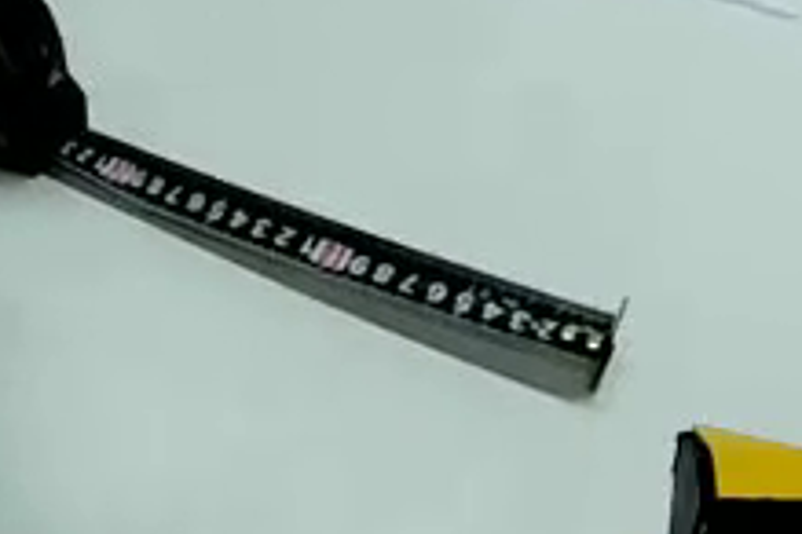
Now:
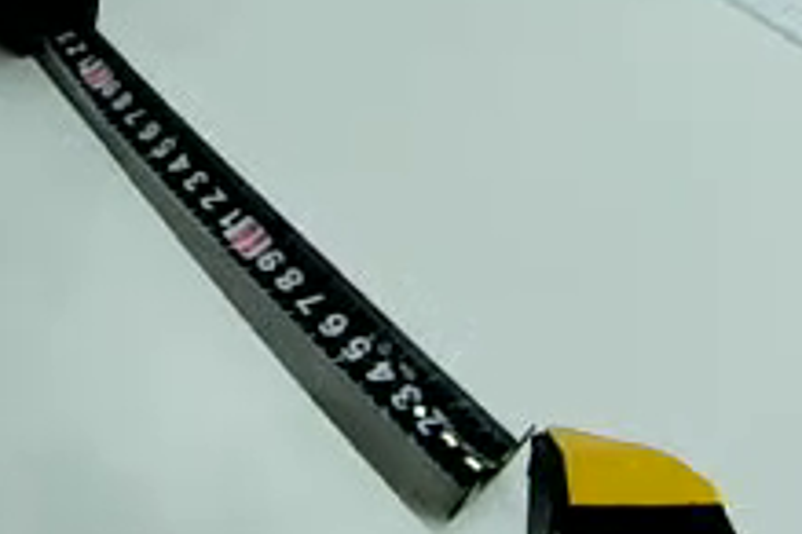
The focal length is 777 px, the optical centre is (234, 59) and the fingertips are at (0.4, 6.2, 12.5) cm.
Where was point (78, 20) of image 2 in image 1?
[75, 128]
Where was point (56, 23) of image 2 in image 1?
[58, 136]
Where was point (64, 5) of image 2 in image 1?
[60, 118]
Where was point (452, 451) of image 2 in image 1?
[573, 342]
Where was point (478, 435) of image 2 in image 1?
[587, 322]
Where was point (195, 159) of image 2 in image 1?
[251, 210]
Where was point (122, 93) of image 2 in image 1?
[151, 178]
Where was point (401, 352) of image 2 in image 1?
[499, 291]
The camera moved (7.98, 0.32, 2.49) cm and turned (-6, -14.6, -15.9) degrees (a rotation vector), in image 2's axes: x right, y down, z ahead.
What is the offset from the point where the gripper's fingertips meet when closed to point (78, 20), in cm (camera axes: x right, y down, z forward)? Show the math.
Match in image 1: (75, 128)
Lens distortion: small
With the camera's turn undone = (75, 128) rotated by (6, 14.6, 15.9) degrees = (272, 28)
Shift in x = 272 - 78 = 194 px
Pixels from centre = 272 - 234 = 38 px
Depth = (focal length * move right - pixels from centre * move ahead) / shift = (777 * 7.98 - 38 * 2.49) / 194 = (6200.46 - 94.62) / 194 = 6105.84 / 194 = 31.5 cm
Right of the camera = (x - centre x) * depth / focal length = (78 - 234) * 31.5 / 777 = -6.3 cm
Down from the camera = (y - centre y) * depth / focal length = (20 - 59) * 31.5 / 777 = -1.6 cm
From the fingertips = (right, down, depth) - fingertips = (-6.3, -1.6, 31.5) - (0.4, 6.2, 12.5) = (-6.7, -7.8, 19.0) cm
Is that point where the fingertips would close? no
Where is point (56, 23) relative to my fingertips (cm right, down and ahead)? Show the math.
Match in image 1: (58, 136)
Lens distortion: small
With the camera's turn undone = (58, 136) rotated by (6, 14.6, 15.9) degrees = (254, 31)
Shift in x = 254 - 56 = 198 px
Pixels from centre = 254 - 234 = 20 px
Depth = (focal length * move right - pixels from centre * move ahead) / shift = (777 * 7.98 - 20 * 2.49) / 198 = (6200.46 - 49.8) / 198 = 6150.66 / 198 = 31.1 cm
Right of the camera ≈ -7.3 cm
Down from the camera ≈ -1.5 cm
From the fingertips = (right, down, depth) - fingertips = (-7.3, -1.5, 31.1) - (0.4, 6.2, 12.5) = (-7.7, -7.7, 18.6) cm
Is that point where the fingertips would close? no
